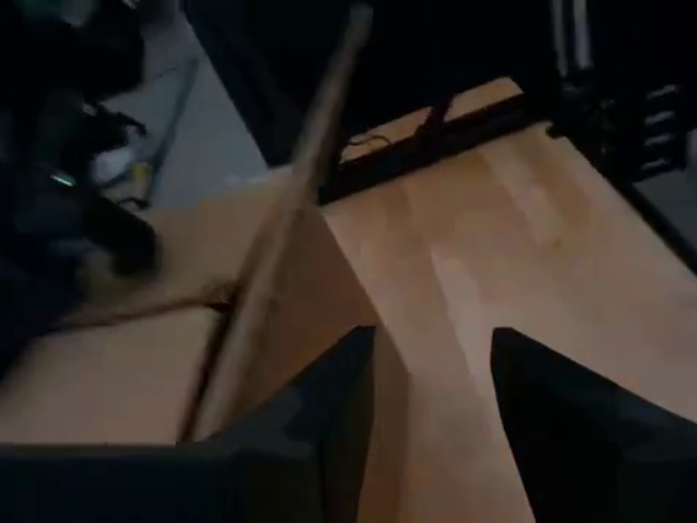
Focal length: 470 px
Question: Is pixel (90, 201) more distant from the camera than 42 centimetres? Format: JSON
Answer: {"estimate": false}

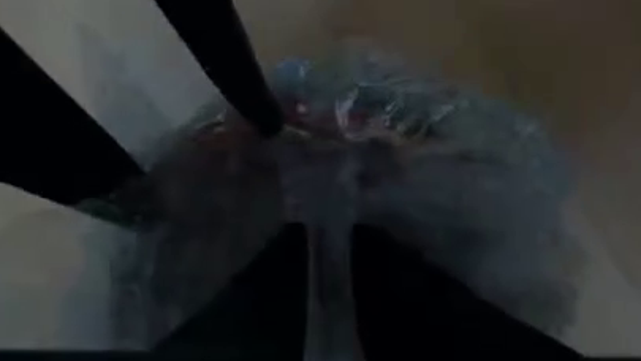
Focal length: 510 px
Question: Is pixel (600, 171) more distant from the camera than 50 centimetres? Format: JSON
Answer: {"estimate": false}

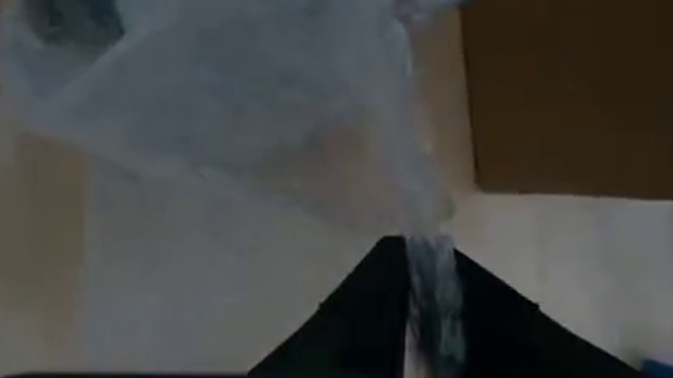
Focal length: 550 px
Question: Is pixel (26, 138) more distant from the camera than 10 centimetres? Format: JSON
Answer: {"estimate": true}

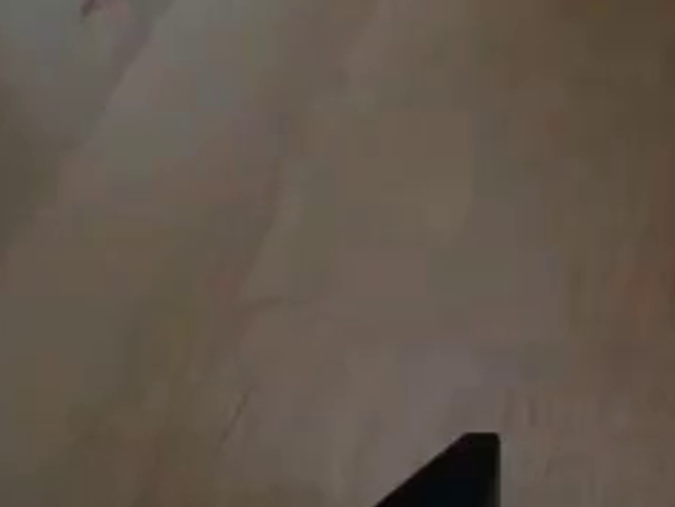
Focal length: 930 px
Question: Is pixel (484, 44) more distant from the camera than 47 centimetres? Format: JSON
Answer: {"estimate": false}

